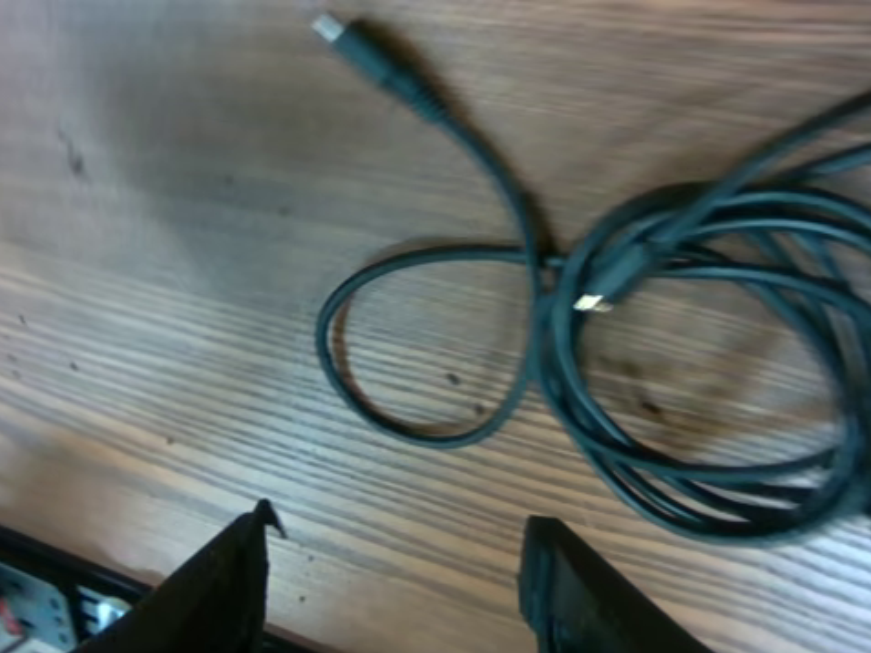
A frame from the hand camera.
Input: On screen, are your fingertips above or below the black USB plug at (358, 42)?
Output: Below.
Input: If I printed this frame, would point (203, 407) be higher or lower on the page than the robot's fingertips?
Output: Higher.
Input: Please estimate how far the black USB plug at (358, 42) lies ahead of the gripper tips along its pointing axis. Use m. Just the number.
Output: 0.157
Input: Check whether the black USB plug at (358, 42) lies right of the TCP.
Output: No.
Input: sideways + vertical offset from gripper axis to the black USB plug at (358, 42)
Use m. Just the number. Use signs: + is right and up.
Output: (-0.016, 0.076)
